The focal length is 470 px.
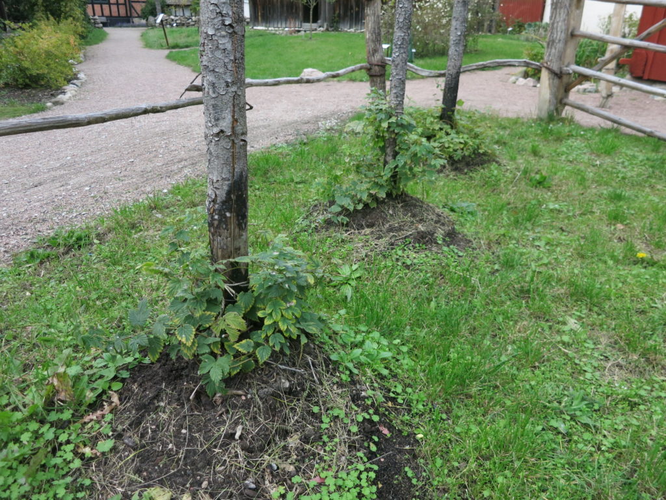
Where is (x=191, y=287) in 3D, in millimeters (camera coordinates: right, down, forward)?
(-666, 176, 2207)

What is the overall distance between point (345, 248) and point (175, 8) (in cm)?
3813

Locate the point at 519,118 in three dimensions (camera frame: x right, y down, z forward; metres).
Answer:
(3.38, -2.39, 8.51)

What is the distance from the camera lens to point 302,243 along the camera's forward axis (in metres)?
3.88

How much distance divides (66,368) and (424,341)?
6.33 feet

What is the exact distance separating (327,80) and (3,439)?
12969 mm

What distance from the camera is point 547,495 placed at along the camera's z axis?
6.82ft

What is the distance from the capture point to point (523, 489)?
2.10 metres

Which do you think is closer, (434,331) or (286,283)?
(286,283)

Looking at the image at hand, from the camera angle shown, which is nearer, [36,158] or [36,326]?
[36,326]

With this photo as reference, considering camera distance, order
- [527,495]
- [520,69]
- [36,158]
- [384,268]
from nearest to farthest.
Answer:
[527,495]
[384,268]
[36,158]
[520,69]

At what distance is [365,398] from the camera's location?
2.44 meters

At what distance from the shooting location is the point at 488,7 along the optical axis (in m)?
20.1

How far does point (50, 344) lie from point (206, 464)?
1.33 meters

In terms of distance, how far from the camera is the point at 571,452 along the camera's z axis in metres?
2.31

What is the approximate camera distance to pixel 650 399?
2666 mm

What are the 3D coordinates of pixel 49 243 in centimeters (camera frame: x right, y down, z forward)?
(-238, -5, 393)

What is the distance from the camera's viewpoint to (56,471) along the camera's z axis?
1902 mm

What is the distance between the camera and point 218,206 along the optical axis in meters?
2.27

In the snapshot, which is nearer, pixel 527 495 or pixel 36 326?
pixel 527 495

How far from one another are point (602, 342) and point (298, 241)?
233cm

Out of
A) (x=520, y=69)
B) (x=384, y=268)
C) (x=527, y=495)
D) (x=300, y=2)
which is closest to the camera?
(x=527, y=495)

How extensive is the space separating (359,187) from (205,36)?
232 cm
